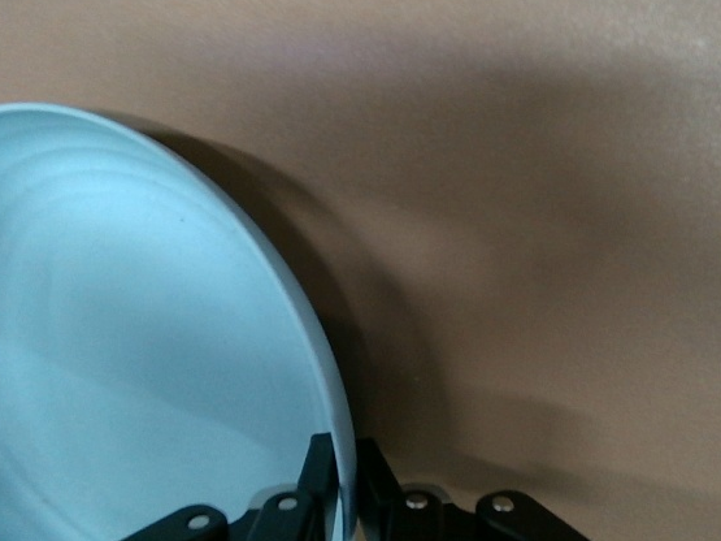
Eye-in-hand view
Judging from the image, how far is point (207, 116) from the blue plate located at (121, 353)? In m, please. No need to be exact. 0.09
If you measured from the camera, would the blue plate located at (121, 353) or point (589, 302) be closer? point (589, 302)
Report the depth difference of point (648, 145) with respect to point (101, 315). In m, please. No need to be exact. -0.07
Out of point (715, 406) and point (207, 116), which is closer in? point (715, 406)
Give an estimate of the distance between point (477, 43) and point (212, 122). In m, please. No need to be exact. 0.08
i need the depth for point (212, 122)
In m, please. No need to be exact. 0.15
